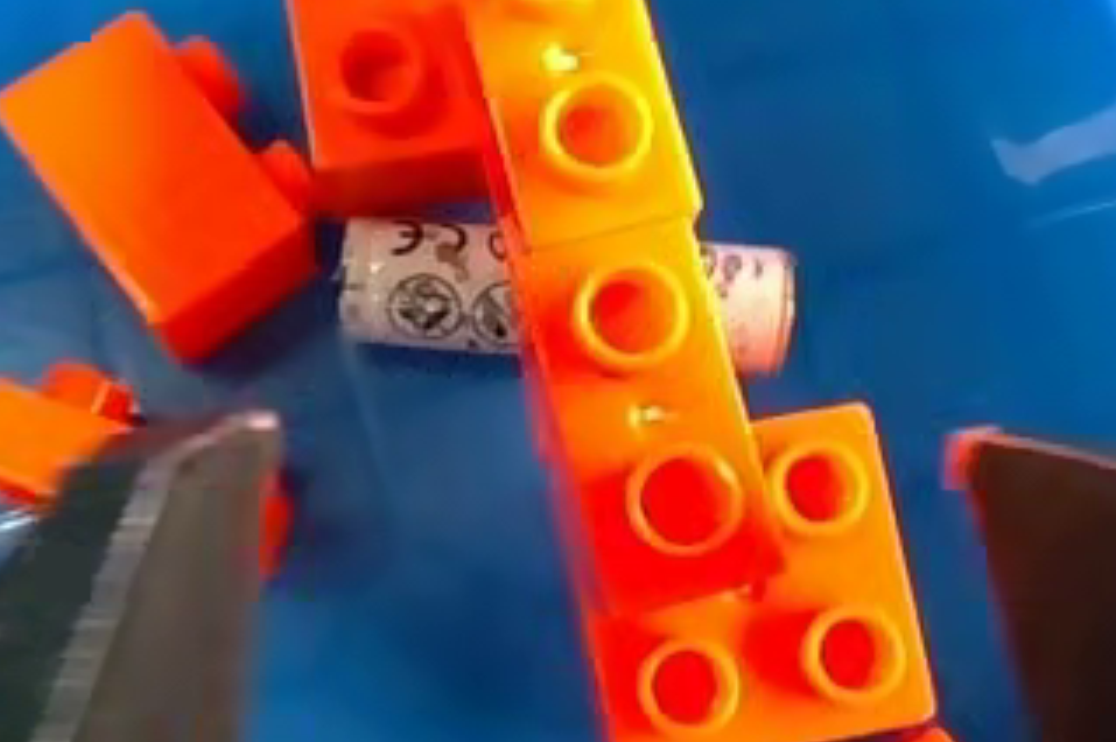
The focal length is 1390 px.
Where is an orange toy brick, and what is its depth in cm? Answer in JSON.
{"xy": [194, 222], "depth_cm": 13.6}
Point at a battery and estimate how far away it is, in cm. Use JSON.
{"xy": [418, 278], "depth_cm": 13.9}
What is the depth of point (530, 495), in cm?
14.5
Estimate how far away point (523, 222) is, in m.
0.113
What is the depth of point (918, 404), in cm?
14.8
